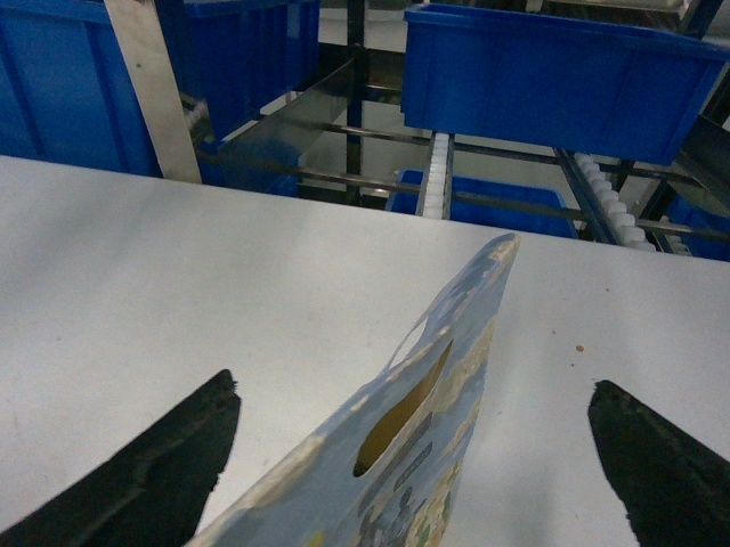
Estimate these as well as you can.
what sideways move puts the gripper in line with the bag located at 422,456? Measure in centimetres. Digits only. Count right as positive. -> 0.6
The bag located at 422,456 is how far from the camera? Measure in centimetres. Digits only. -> 14.4
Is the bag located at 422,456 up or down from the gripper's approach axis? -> down
